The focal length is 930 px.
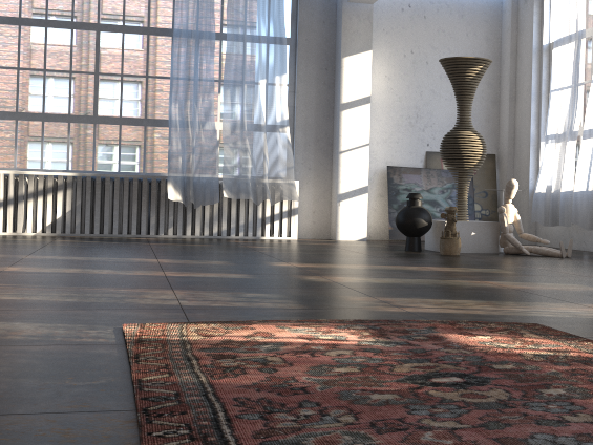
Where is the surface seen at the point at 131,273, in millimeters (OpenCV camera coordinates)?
(-1160, 358, 6759)

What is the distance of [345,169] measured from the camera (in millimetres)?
13600

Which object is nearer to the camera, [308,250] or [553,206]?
[308,250]

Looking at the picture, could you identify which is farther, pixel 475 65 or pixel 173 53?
pixel 173 53

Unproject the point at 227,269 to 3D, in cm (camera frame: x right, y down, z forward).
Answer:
(-53, 36, 736)

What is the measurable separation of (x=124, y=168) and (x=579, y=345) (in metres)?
10.5

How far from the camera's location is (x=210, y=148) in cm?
1315

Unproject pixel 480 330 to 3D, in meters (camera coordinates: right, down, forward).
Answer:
(0.77, 0.45, 3.88)

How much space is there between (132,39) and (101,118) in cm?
120

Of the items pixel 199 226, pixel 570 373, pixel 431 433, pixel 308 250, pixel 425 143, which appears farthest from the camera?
pixel 425 143

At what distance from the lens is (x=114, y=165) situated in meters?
13.4

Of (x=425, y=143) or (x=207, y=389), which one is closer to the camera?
(x=207, y=389)

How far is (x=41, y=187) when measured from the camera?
42.3 ft

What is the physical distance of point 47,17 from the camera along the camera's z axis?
13.2 metres

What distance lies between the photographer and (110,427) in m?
2.22

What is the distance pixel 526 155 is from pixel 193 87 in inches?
196

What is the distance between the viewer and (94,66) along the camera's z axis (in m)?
13.3

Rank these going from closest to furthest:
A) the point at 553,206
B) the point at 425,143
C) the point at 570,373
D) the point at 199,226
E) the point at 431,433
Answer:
the point at 431,433, the point at 570,373, the point at 553,206, the point at 199,226, the point at 425,143

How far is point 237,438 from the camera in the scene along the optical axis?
6.87 feet

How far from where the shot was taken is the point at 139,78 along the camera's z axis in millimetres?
13398

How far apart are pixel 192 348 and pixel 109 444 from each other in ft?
4.00

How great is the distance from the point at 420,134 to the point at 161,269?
773 cm

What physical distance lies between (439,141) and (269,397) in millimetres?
12066
